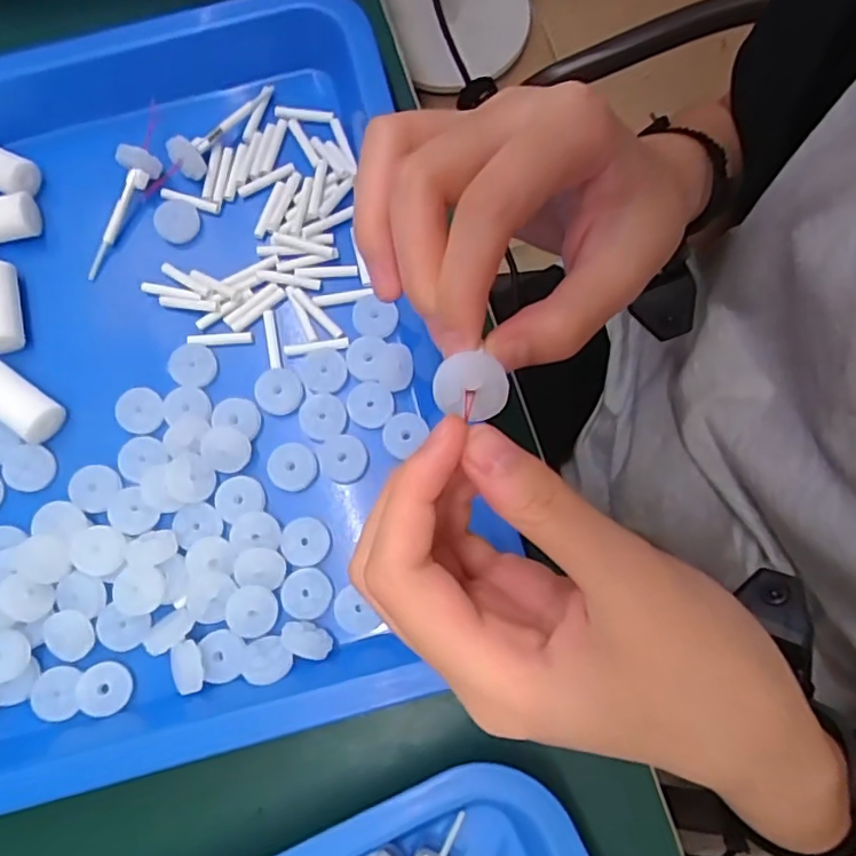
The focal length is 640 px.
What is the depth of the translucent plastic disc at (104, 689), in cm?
26.7
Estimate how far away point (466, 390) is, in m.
0.18
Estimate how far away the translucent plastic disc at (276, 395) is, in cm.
29.2
